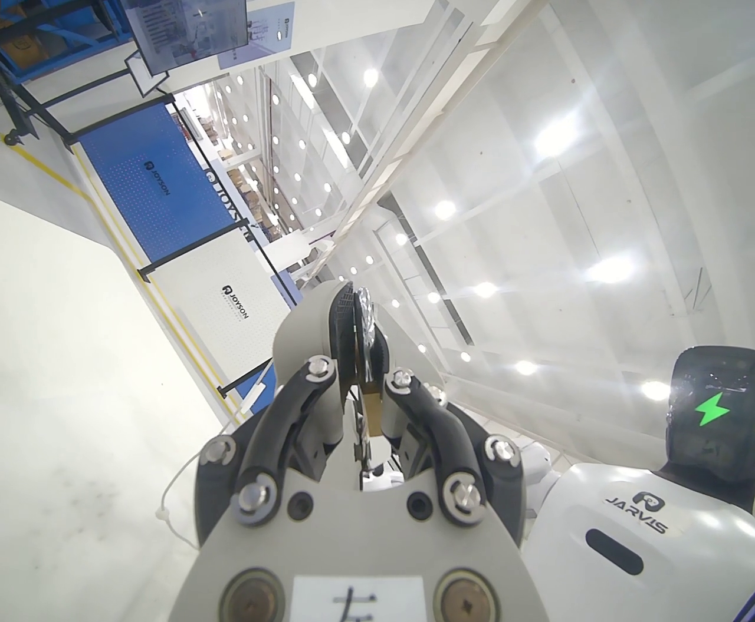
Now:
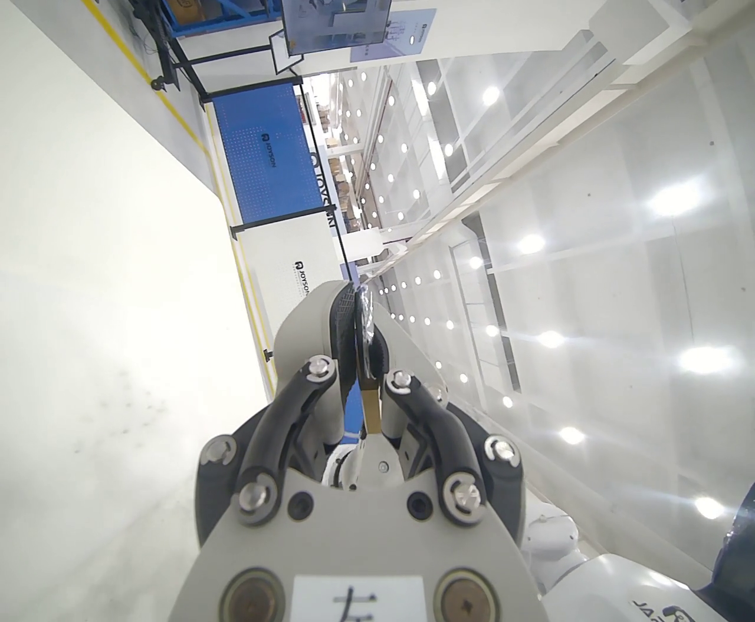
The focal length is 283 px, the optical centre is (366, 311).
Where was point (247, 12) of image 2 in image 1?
[94, 39]
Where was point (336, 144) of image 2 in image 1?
[231, 154]
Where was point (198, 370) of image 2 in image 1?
[141, 438]
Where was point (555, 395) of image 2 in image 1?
[503, 337]
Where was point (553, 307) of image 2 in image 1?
[479, 261]
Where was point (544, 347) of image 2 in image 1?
[481, 299]
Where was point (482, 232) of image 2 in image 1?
[399, 209]
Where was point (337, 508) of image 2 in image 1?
on the gripper
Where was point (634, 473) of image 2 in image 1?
[586, 382]
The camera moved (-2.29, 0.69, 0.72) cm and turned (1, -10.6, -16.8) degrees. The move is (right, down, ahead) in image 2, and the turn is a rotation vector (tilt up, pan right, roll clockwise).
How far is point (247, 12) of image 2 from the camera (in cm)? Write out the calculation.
Same point in image 1: (94, 39)
Lens distortion: too large to triangulate
Depth by eye ~ 212.9 cm
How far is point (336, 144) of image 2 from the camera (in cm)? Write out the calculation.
Same point in image 1: (231, 154)
Lens distortion: small
Without the rotation = (231, 154) rotated by (-1, 10.6, 16.8) degrees = (337, 145)
Parallax in x = 337 - 336 = 1 px, too small to triangulate
Depth by eye ~ 777.5 cm
